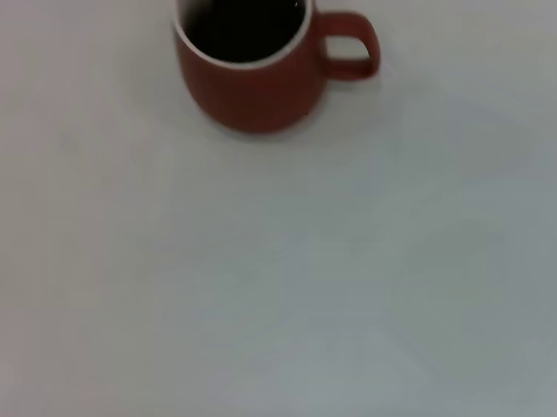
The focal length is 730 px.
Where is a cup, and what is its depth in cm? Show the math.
Location: (247, 90)
Edge pixels: (181, 66), (378, 66)
Size in the image = 378 - 181 = 197 px
Actual size ~ 12.7 cm
Distance = focal length * actual size / size in the image = 730 * 12.7 / 197 = 47.1 cm
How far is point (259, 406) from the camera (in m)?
0.467
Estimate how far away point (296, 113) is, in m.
0.482
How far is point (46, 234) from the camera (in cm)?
48.1
